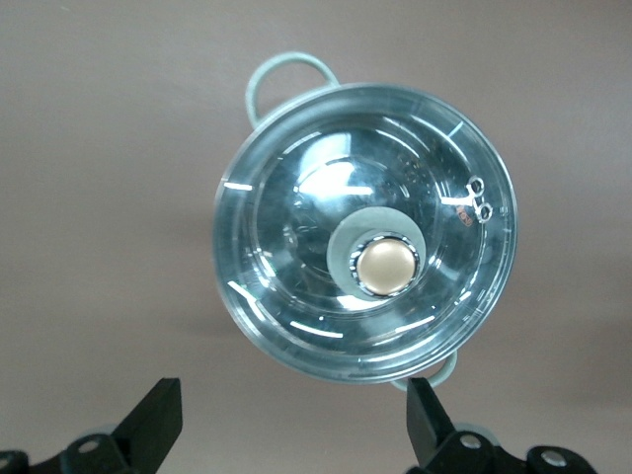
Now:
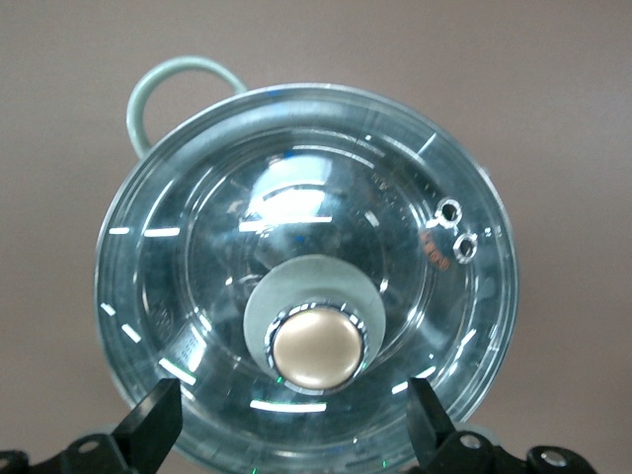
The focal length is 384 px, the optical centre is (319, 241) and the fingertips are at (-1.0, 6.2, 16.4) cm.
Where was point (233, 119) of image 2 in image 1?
[322, 104]
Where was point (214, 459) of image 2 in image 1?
[271, 348]
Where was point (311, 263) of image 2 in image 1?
[379, 211]
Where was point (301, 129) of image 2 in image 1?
[364, 115]
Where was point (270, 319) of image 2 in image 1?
[352, 247]
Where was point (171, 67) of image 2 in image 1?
[286, 59]
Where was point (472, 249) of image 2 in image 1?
[488, 214]
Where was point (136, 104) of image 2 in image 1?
[256, 86]
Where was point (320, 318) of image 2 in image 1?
[389, 245]
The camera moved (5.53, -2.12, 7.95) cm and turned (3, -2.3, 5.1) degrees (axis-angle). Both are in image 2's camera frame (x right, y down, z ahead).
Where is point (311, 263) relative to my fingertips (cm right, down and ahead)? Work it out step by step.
Same point in image 1: (379, 211)
Lens distortion: small
Corrected for the turn = (379, 211) rotated by (-3, 2.3, -5.1) degrees = (393, 225)
Disparity in x = 393 − 311 = 82 px
Pixels from centre = 393 − 319 = 74 px
Depth = (focal length × move right − pixels from centre × move ahead) ÷ disparity = (384 × 5.53 − 74 × 7.95) ÷ 82 = (2123.52 − 588.3) ÷ 82 = 1535.22 ÷ 82 = 18.7 cm
Right of the camera = (x − centre x) × depth ÷ focal length = (311 − 319) × 18.7 ÷ 384 = -0.4 cm
Down from the camera = (y − centre y) × depth ÷ focal length = (263 − 241) × 18.7 ÷ 384 = 1.1 cm
From the fingertips = (right, down, depth) − fingertips = (-0.4, 1.1, 18.7) − (-1.0, 6.2, 16.4) = (0.6, -5.1, 2.3) cm
Would closing now pinch that exact spot? no
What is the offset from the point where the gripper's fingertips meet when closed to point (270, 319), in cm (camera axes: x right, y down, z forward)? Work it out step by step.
Same point in image 1: (352, 247)
Lens distortion: small
Corrected for the turn = (352, 247) rotated by (-3, 2.3, -5.1) degrees = (369, 264)
Disparity in x = 369 − 270 = 99 px
Pixels from centre = 369 − 319 = 50 px
Depth = (focal length × move right − pixels from centre × move ahead) ÷ disparity = (384 × 5.53 − 50 × 7.95) ÷ 99 = (2123.52 − 397.5) ÷ 99 = 1726.02 ÷ 99 = 17.4 cm
Right of the camera = (x − centre x) × depth ÷ focal length = (270 − 319) × 17.4 ÷ 384 = -2.2 cm
Down from the camera = (y − centre y) × depth ÷ focal length = (319 − 241) × 17.4 ÷ 384 = 3.5 cm
From the fingertips = (right, down, depth) − fingertips = (-2.2, 3.5, 17.4) − (-1.0, 6.2, 16.4) = (-1.2, -2.7, 1.0) cm
Would closing now pinch that exact spot? no
